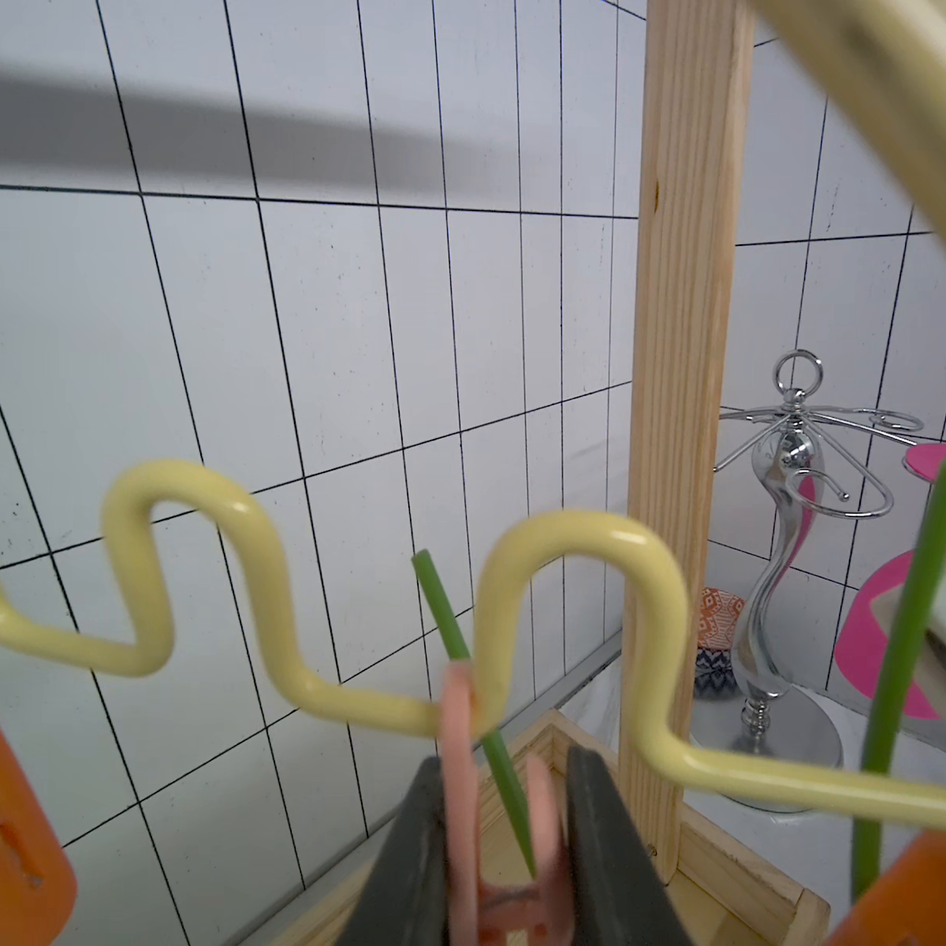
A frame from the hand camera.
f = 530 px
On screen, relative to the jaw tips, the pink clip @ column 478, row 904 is lower.
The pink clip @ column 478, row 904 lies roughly 0.8in from the fingertips.
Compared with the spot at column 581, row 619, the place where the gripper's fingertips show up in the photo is lower.
